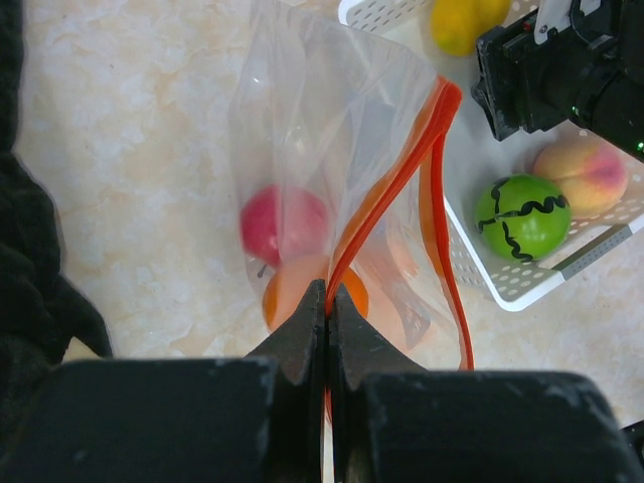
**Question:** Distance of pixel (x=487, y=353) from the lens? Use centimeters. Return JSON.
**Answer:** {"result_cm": 41.7}

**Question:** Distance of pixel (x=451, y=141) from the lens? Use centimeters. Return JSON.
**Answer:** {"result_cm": 40.8}

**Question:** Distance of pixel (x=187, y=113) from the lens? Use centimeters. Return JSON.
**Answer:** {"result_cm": 37.3}

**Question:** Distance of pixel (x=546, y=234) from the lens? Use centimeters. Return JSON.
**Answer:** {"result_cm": 33.5}

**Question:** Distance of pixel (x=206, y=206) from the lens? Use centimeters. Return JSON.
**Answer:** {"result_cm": 37.5}

